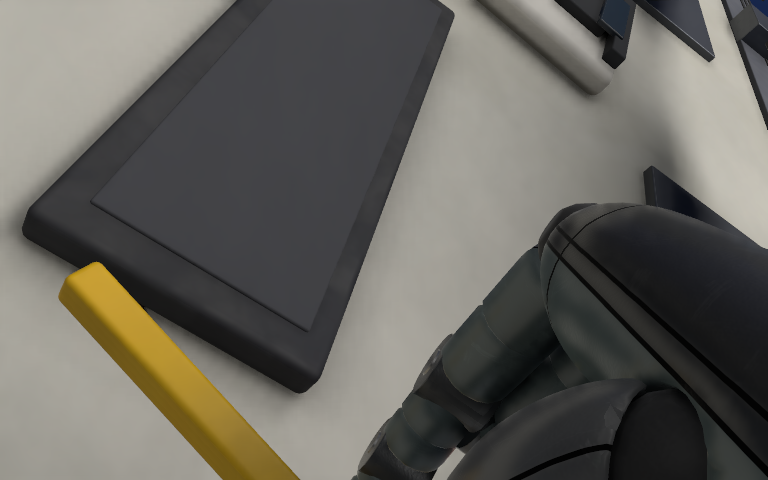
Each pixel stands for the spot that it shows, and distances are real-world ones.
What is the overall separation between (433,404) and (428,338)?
23.6 cm

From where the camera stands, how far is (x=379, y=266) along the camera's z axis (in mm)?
426

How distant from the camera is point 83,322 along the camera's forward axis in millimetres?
195

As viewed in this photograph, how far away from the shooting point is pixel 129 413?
29.1 centimetres

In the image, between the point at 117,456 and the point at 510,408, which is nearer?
the point at 510,408

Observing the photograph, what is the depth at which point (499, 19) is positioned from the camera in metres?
0.752

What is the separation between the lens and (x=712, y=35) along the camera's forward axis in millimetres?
1252

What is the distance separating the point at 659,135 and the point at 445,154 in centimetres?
39.3

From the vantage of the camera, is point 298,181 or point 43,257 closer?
point 43,257

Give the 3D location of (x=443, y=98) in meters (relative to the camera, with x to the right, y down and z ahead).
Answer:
(0.050, -0.120, 0.589)

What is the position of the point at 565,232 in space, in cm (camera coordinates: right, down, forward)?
(3.4, -0.1, 13.2)

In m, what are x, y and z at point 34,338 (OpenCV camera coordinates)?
(-0.144, 0.041, 0.288)

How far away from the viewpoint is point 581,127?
27.90 inches

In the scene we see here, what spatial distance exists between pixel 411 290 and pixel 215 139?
147 millimetres

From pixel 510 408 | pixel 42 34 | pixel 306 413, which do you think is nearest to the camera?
pixel 510 408

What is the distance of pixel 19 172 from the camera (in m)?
0.329

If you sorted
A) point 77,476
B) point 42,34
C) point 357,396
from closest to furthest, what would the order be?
1. point 77,476
2. point 357,396
3. point 42,34

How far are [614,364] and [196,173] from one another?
29.1 centimetres

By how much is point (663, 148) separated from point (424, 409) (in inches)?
27.90

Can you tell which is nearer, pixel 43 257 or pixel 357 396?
pixel 43 257

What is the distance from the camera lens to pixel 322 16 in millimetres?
512

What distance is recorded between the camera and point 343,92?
47.0 cm

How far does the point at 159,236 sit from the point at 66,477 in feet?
0.358
